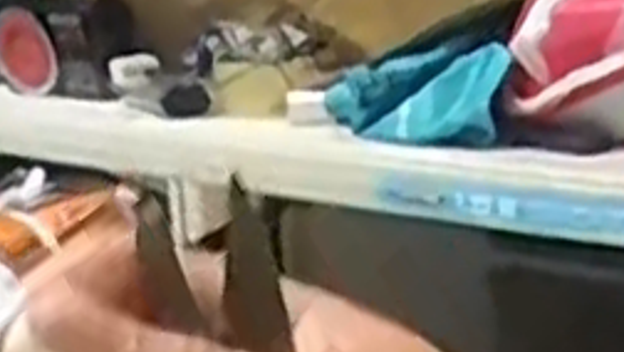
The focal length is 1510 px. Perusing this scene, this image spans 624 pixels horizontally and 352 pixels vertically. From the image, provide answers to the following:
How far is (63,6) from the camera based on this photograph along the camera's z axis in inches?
59.91

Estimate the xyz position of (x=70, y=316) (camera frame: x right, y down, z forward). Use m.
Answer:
(-0.040, 0.023, 0.257)

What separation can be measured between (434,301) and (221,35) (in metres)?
0.578

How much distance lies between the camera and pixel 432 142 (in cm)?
117.6

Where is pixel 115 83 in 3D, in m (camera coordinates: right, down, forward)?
(-0.191, -0.091, 1.492)

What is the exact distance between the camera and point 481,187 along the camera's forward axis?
111.3 centimetres

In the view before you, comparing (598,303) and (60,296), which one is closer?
(60,296)

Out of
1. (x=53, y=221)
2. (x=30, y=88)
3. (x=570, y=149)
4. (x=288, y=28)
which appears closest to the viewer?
(x=570, y=149)

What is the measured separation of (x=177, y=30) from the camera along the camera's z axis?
1.646 metres

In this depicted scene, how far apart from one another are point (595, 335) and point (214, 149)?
584 millimetres

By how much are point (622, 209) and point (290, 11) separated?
21.16 inches

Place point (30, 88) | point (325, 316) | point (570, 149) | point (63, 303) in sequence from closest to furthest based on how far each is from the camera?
point (63, 303)
point (325, 316)
point (570, 149)
point (30, 88)

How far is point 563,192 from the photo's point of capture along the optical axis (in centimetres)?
107.2

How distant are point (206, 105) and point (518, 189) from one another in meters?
0.373

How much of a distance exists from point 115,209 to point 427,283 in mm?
495

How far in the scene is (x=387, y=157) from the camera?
1.200 meters

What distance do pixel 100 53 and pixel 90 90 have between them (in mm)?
83

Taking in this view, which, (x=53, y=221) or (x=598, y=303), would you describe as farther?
(x=53, y=221)

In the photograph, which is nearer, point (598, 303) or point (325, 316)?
point (325, 316)

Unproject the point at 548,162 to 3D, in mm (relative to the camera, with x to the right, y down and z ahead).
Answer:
(173, -10, 1094)

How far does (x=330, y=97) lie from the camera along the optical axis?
1301mm

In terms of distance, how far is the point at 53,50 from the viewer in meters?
1.565

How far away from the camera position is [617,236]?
3.249 feet
